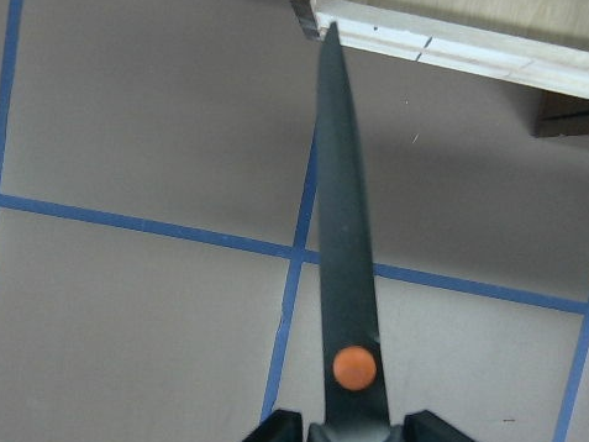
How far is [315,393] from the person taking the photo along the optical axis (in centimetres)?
46.3

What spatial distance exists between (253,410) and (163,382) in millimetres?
76

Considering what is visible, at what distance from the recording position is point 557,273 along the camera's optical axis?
0.448 m

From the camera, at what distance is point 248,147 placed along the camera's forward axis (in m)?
0.438

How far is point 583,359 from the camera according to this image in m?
0.457

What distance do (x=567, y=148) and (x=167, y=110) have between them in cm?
30.8

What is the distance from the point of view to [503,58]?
0.276 metres

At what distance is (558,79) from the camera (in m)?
0.293

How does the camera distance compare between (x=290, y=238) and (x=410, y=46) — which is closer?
(x=410, y=46)

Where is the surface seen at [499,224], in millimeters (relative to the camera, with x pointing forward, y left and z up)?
(444, -160, -2)

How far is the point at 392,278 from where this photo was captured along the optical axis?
449 mm

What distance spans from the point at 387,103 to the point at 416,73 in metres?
0.031

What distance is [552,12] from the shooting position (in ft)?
1.005

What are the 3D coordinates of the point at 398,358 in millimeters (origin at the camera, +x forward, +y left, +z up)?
(459, -84, -111)

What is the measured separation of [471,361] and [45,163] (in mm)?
369

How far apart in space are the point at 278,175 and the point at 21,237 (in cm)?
20.6

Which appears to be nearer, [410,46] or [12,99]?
[410,46]

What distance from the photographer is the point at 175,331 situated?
45.8cm

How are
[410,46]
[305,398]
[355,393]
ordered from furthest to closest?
1. [305,398]
2. [410,46]
3. [355,393]

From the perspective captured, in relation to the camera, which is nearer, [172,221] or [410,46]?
[410,46]

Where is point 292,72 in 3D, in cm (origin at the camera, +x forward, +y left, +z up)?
(43.0, 0.2, 11.2)

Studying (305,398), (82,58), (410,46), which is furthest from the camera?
(305,398)

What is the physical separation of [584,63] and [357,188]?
0.556 feet
